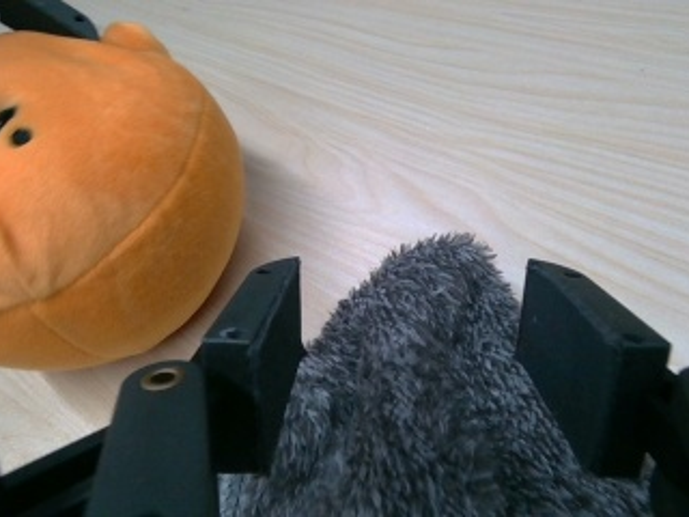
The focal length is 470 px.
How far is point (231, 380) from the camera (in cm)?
7.0
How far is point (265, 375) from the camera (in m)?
0.07
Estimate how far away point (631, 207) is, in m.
0.19
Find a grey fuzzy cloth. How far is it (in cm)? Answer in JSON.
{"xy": [420, 436], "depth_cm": 10.8}
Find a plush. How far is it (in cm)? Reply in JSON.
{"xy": [72, 238], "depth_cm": 13.2}
